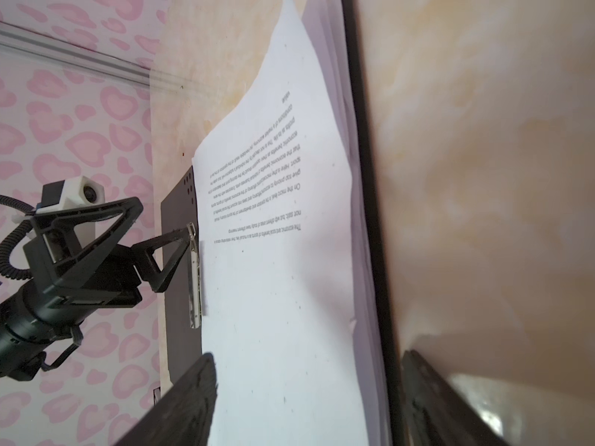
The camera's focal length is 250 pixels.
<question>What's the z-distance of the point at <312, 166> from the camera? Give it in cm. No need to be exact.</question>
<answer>12cm</answer>
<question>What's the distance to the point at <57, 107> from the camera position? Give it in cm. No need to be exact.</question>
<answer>55cm</answer>
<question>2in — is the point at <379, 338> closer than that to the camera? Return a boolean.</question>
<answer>false</answer>
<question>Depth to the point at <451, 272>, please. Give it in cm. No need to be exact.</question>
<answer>8cm</answer>
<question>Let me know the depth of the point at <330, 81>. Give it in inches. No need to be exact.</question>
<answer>4in</answer>
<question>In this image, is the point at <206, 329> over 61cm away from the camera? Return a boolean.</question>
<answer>false</answer>
